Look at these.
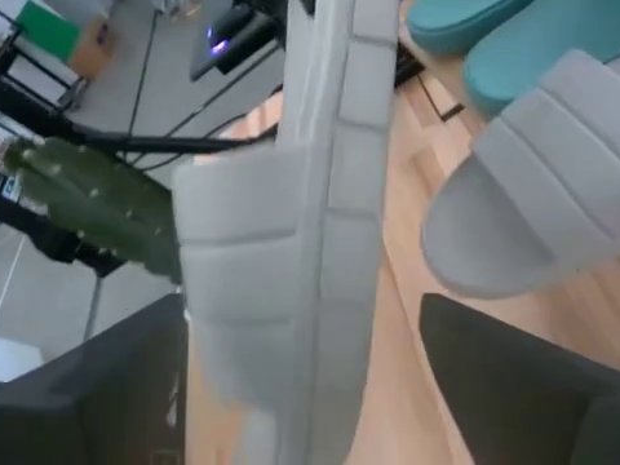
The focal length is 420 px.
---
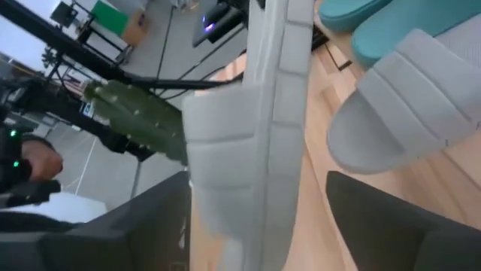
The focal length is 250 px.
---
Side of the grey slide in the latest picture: right.
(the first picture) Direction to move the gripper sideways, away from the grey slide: left.
